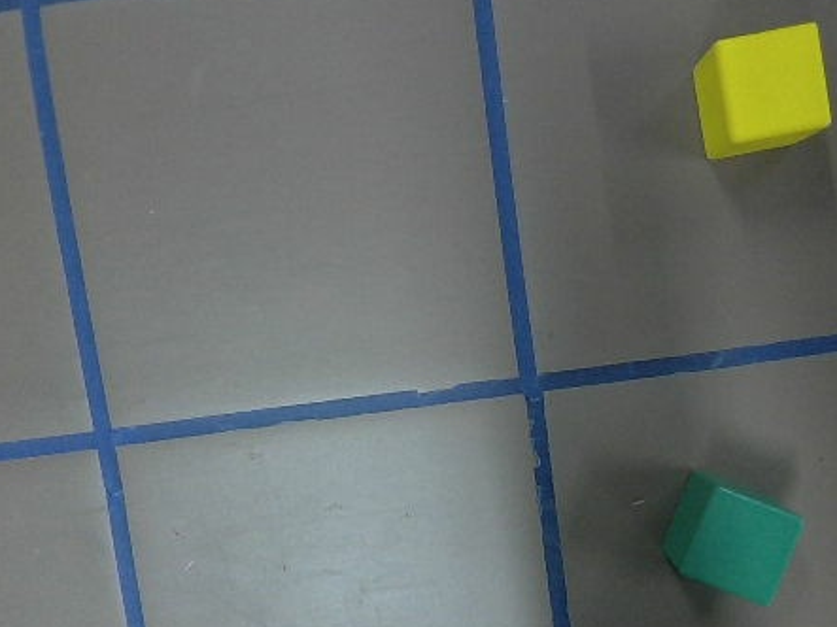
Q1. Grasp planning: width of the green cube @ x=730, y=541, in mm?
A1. 62 millimeters.

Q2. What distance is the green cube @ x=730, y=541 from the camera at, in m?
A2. 0.449 meters.

